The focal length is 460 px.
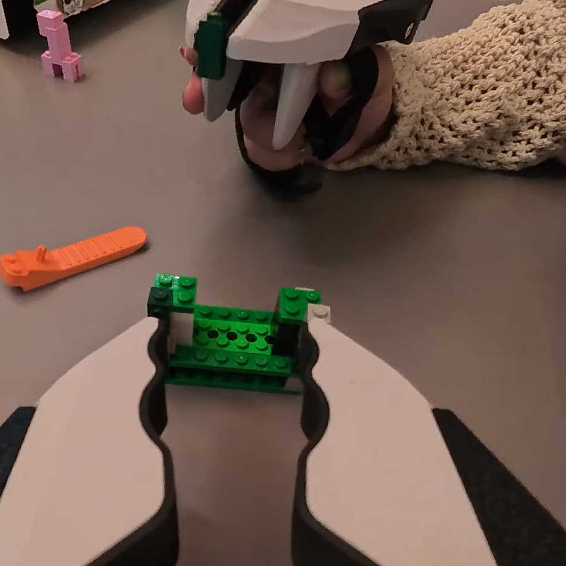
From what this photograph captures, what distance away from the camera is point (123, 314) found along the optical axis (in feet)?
0.684

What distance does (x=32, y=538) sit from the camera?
59 millimetres

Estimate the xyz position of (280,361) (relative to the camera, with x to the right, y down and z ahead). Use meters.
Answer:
(-0.002, 0.033, 0.181)

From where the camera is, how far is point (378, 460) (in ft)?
0.260

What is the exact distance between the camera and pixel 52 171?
27.8 cm

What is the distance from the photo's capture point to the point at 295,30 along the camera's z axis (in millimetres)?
176

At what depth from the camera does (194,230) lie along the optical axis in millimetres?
262

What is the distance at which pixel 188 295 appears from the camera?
166 millimetres

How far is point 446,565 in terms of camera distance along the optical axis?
62mm

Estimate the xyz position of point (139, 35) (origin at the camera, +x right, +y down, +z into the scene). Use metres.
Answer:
(-0.134, -0.217, 0.446)

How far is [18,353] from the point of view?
0.596ft
